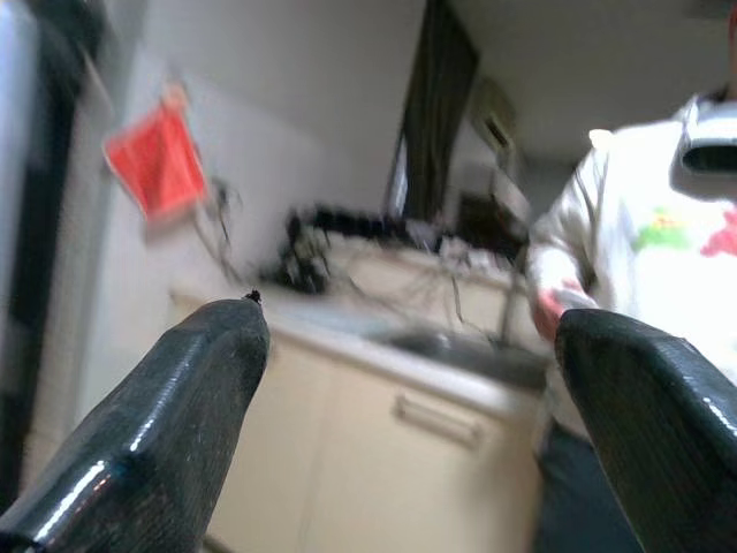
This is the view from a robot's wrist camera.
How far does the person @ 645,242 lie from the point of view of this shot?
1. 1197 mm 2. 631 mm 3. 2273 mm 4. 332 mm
2. 631 mm
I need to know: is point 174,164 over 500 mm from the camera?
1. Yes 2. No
1. Yes
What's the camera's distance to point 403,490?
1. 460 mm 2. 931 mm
2. 931 mm
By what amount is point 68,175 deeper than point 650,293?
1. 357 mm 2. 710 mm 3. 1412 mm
1. 357 mm
